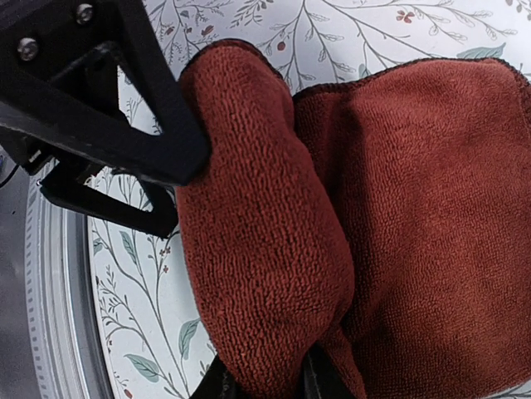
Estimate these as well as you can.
* **gripper move toward the dark red towel at (357,214):** right: 3.3 centimeters; up: 3.7 centimeters; forward: 2.9 centimeters
